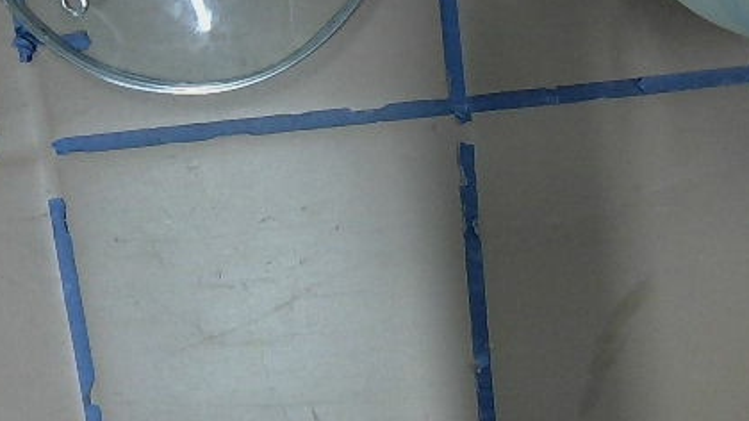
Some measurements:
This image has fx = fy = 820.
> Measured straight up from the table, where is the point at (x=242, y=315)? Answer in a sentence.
Measured up from the table, the point at (x=242, y=315) is at 0.000 m.
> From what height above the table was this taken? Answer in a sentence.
The lens's height over the table is 0.474 m.
